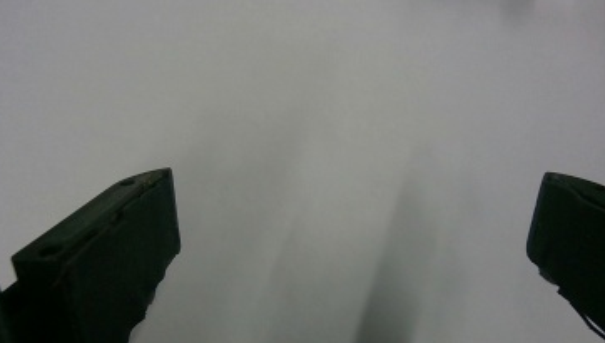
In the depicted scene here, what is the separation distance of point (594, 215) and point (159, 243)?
93mm

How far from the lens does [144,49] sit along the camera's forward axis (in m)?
0.187

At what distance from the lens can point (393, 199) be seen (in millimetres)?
157

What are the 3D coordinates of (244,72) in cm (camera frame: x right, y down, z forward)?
(-2.9, -4.9, 18.3)

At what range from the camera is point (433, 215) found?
0.154 meters

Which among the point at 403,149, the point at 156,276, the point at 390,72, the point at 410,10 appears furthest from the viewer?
the point at 410,10

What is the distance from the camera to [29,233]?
0.144 m

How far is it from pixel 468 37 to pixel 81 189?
0.689 ft

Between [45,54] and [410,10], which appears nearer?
[45,54]

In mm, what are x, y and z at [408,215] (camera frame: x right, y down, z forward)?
(46, 19, 154)

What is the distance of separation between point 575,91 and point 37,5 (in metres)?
0.292

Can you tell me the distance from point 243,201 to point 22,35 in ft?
0.478

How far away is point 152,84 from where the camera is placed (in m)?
0.178

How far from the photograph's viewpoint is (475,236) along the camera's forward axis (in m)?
0.151

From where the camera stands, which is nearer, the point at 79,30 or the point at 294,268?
the point at 294,268

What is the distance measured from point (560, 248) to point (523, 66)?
0.507ft

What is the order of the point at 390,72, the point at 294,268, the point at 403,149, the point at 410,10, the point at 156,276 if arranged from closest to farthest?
the point at 156,276 < the point at 294,268 < the point at 403,149 < the point at 390,72 < the point at 410,10

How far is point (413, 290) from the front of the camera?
0.460ft

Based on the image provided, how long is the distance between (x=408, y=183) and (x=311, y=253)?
0.177 feet

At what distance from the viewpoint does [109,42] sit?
0.618 ft

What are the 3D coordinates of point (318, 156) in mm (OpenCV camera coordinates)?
(7, -7, 164)

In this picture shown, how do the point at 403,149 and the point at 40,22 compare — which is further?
the point at 40,22

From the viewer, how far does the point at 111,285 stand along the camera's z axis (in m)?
0.068
